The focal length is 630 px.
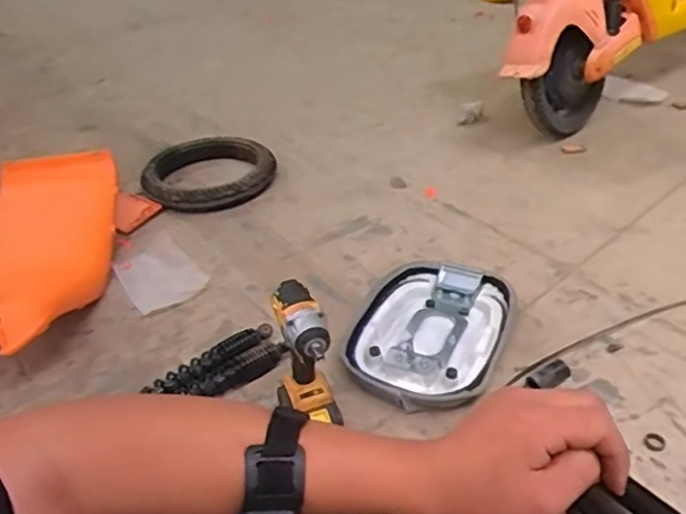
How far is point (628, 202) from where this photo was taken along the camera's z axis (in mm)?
1558

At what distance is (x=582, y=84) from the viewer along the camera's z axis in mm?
1815

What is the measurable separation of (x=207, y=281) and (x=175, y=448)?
98.8 cm

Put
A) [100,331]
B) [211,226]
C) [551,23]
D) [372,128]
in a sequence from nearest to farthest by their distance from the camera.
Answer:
[100,331] < [211,226] < [551,23] < [372,128]

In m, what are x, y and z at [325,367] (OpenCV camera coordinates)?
(-0.031, 0.197, 1.125)

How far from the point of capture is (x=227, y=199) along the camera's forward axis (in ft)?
5.141

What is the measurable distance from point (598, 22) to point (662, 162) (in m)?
0.416

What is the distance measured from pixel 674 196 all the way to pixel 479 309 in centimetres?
70.1

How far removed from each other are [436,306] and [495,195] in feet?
1.552

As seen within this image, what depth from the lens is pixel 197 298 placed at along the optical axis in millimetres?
1309

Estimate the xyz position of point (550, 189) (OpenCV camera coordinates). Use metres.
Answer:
(0.528, -0.173, 1.627)

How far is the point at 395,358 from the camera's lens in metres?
1.109

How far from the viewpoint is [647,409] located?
1.038 metres

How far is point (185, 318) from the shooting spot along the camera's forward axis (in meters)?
1.257

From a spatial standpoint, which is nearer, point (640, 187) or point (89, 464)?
point (89, 464)

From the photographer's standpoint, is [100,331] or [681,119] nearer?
[100,331]

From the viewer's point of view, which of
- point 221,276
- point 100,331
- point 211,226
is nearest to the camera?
point 100,331

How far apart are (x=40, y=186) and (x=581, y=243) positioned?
1.236 metres

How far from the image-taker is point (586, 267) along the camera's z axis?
1353 millimetres

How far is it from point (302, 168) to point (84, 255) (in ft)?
2.123

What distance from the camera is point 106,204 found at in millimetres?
1419

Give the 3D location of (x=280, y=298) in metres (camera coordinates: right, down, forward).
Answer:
(-0.089, 0.059, 0.896)
